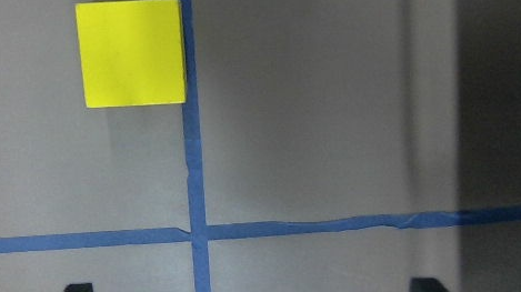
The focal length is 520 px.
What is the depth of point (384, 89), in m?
0.310
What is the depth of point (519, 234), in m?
0.330
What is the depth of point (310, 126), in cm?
31.2
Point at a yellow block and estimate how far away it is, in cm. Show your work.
Pixel: (130, 39)
Edges: (128, 2), (133, 105)
Span in pixels = √((133 - 128)² + (105 - 2)²) = 103 px
Physical span ≈ 5.0 cm
Depth = focal length · physical span / span in pixels = 520 · 5.0 / 103 = 25.2 cm
